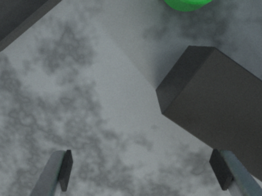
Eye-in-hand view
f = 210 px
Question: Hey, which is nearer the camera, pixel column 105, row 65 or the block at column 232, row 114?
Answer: the block at column 232, row 114

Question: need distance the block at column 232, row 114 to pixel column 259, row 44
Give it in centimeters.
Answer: 8.3 cm

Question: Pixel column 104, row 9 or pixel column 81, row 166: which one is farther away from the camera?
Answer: pixel column 81, row 166

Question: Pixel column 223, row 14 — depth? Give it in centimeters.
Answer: 16.2 cm

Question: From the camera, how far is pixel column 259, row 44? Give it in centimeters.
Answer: 16.6 cm

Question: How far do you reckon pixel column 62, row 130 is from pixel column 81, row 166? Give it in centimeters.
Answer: 4.0 cm

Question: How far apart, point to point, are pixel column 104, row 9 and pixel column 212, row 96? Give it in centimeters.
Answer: 10.8 cm

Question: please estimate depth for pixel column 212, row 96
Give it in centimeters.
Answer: 11.3 cm

